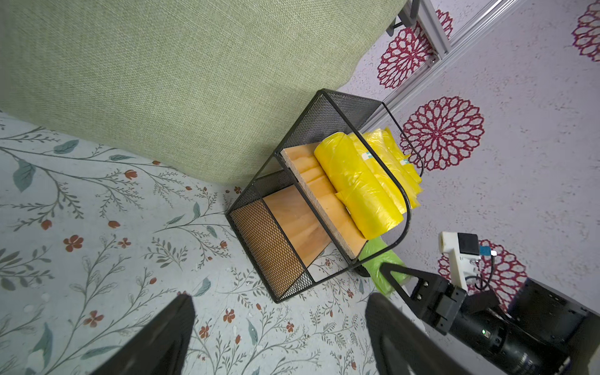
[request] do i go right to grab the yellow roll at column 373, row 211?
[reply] yes
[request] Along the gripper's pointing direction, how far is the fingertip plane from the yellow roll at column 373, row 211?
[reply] 15.0 cm
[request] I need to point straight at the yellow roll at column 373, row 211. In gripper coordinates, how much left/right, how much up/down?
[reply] 10.7 cm to the right, 5.2 cm down
